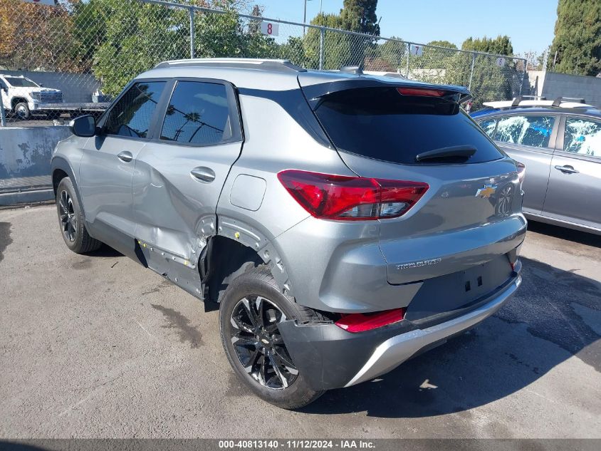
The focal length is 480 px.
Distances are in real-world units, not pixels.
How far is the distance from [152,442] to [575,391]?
8.69ft

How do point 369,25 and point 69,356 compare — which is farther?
point 369,25

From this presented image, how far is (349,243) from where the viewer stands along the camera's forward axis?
2240 millimetres

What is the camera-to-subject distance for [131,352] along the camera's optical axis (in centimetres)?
333

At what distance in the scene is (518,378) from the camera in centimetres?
324

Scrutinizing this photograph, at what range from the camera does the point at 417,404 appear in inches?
115

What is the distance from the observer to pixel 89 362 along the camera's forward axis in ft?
10.5

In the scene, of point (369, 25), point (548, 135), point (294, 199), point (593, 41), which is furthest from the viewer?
point (369, 25)

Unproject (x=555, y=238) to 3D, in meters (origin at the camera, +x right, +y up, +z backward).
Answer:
(3.40, -0.17, -6.39)

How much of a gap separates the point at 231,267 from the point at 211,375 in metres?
0.73

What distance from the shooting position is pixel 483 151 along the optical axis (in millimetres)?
2989

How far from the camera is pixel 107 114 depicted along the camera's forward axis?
4.26 m

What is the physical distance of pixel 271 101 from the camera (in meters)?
2.70

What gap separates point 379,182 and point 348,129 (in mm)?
376

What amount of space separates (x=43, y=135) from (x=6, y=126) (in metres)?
0.48

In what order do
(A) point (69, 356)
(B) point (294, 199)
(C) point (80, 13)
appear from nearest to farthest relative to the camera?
(B) point (294, 199) → (A) point (69, 356) → (C) point (80, 13)

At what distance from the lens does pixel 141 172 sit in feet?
11.5

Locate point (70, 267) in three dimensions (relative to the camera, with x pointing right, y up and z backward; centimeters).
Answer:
(-228, -42, -474)

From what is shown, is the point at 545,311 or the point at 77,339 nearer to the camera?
the point at 77,339

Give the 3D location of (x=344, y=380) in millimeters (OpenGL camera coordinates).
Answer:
(220, -777, -2404)

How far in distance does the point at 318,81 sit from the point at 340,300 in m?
1.18

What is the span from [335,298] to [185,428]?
1.17 meters

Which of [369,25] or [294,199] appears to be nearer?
[294,199]
